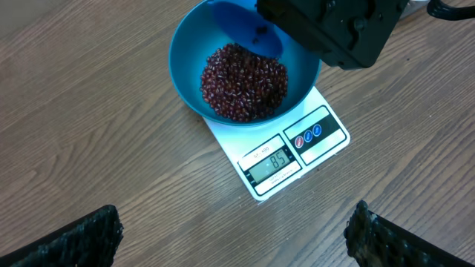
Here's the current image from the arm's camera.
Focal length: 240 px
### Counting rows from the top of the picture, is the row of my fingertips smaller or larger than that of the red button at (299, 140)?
larger

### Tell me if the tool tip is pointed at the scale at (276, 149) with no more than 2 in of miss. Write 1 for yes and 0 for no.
0

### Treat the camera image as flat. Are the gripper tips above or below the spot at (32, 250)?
above

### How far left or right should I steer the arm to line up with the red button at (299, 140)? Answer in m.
0.081 right

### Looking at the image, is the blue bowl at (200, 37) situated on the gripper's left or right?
left

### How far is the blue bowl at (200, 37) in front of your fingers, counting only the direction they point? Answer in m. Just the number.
0.259

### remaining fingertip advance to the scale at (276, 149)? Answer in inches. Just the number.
8.1

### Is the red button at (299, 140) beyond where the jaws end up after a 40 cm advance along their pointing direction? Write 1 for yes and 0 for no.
0

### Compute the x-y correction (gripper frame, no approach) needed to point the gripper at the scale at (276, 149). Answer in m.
0.050 right; 0.086 down

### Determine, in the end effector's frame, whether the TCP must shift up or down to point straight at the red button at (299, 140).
down

